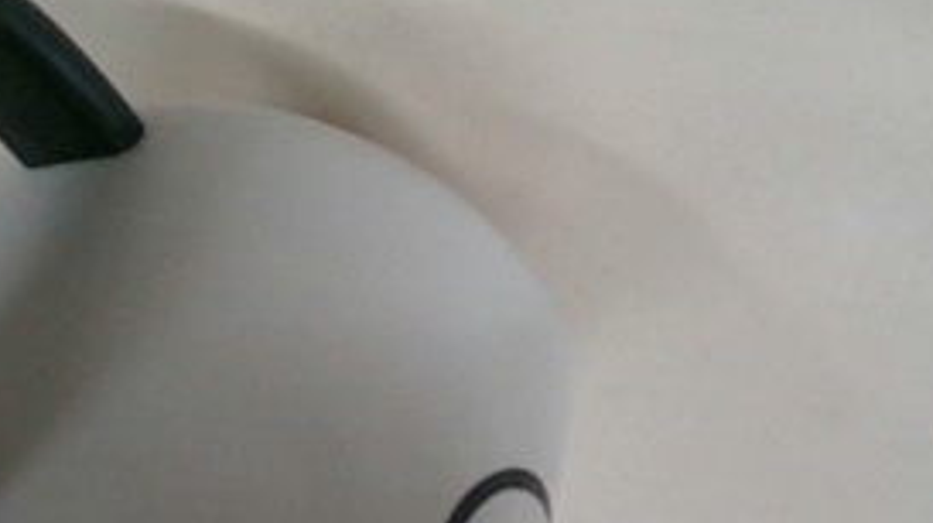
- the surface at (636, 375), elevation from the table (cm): 0.0
